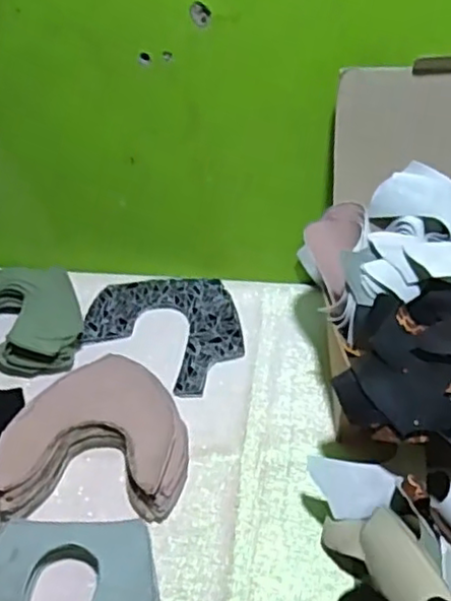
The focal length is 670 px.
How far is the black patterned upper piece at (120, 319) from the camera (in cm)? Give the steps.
Edges: (82, 339), (243, 339)
Actual size ≈ 19.2 cm
Apparent size = 243 - 82 = 161 px
Distance = focal length × actual size / apparent size = 670 × 19.2 / 161 = 79.9 cm
